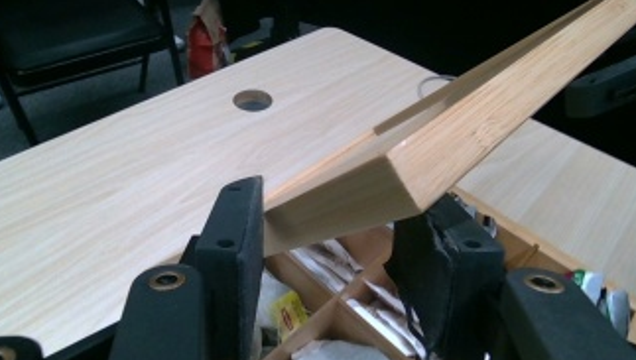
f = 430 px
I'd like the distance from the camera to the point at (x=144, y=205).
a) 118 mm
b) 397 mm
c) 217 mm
b)
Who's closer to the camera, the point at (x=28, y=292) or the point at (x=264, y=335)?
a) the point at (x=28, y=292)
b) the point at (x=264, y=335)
b)
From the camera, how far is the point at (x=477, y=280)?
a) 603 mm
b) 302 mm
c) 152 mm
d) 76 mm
d)
